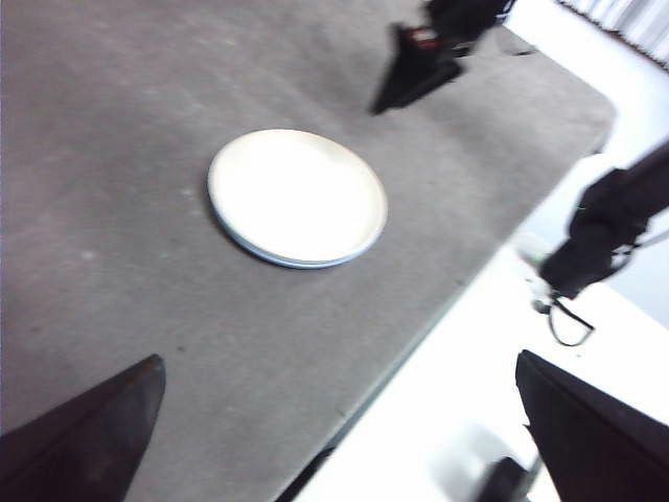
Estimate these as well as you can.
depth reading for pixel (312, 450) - 42 cm.
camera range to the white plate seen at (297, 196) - 57 cm.
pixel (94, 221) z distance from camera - 49 cm.
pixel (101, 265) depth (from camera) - 47 cm.
